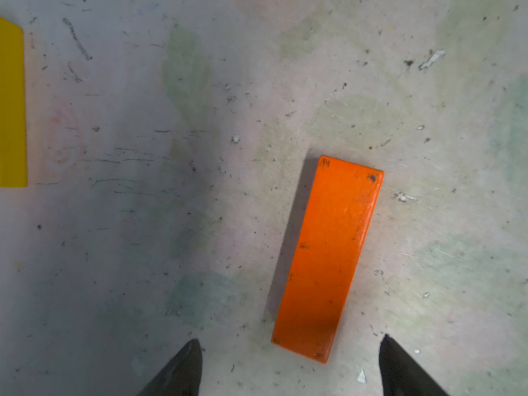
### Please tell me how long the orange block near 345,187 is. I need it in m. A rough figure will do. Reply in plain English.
That's around 0.09 m.

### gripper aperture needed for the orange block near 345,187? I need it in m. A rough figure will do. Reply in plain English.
0.03 m, roughly.

